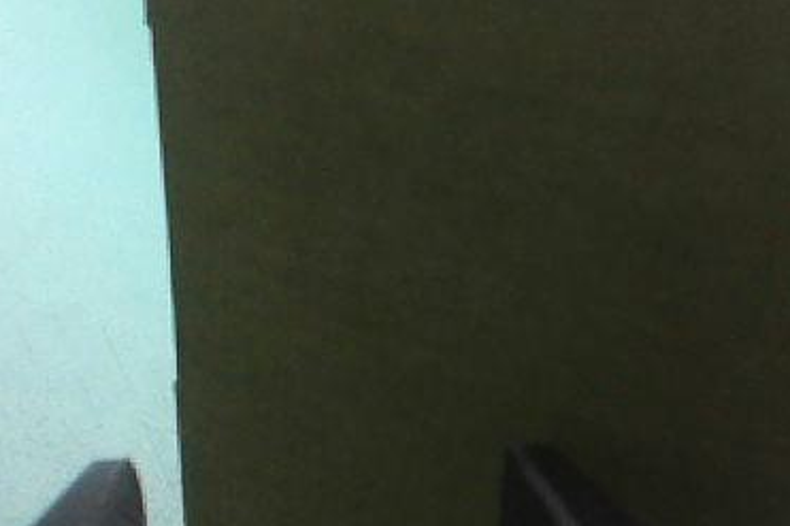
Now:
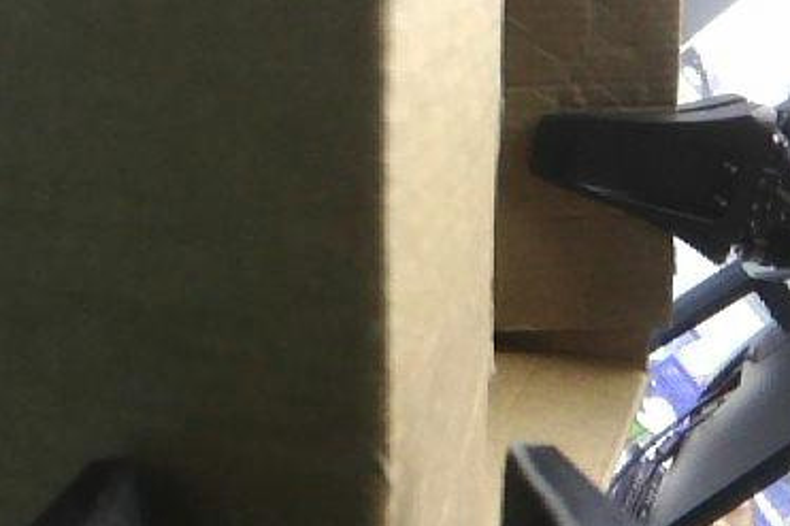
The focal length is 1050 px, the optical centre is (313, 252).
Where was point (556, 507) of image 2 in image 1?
on the gripper
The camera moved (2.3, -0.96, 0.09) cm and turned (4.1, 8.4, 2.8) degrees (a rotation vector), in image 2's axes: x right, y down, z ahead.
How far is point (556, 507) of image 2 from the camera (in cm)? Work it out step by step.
Match in image 1: it moves with the camera, so can't triangulate
Depth ≈ 9.9 cm
